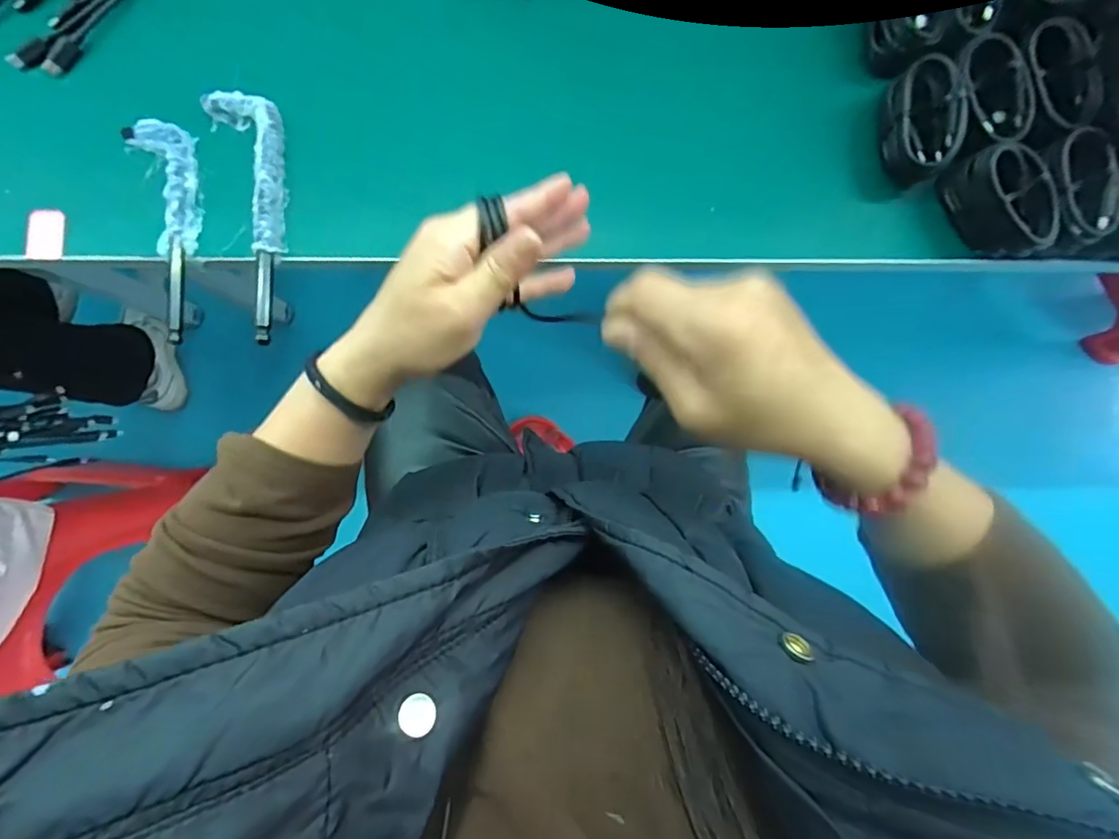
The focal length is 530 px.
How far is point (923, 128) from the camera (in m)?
0.341
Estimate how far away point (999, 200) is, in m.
0.339
